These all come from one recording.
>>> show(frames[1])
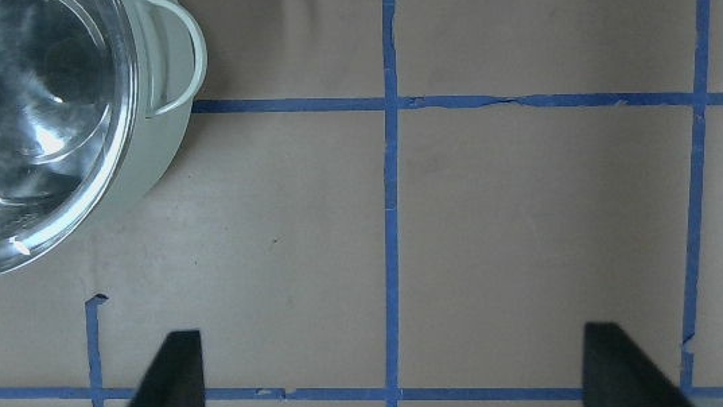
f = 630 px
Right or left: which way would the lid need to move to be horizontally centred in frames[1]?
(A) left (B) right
B
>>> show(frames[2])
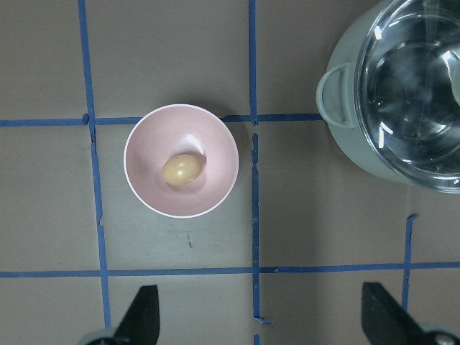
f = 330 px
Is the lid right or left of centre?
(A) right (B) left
A
